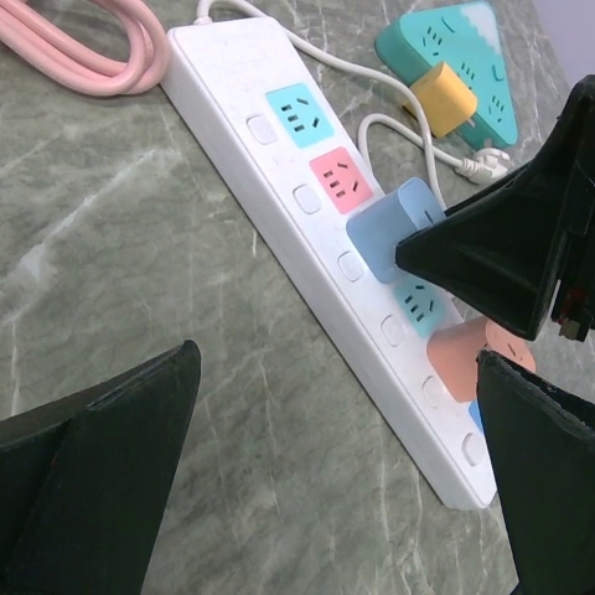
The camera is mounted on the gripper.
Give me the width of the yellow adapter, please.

About 36 mm across.

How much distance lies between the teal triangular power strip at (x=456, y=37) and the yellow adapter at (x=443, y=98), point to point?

I'd say 71 mm.

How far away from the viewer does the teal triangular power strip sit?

Depth: 402 mm.

